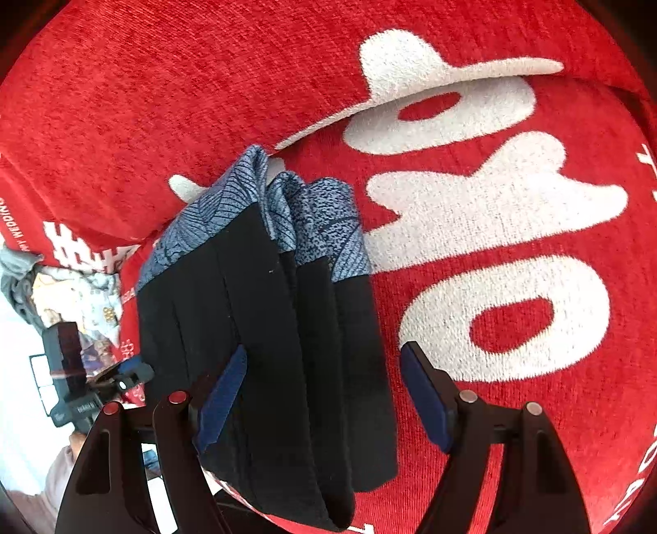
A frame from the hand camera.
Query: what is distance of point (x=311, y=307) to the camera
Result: About 11.9 cm
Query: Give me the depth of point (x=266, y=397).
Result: About 11.5 cm
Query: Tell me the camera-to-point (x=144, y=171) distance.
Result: About 19.1 cm
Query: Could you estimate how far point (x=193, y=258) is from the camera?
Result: About 15.4 cm
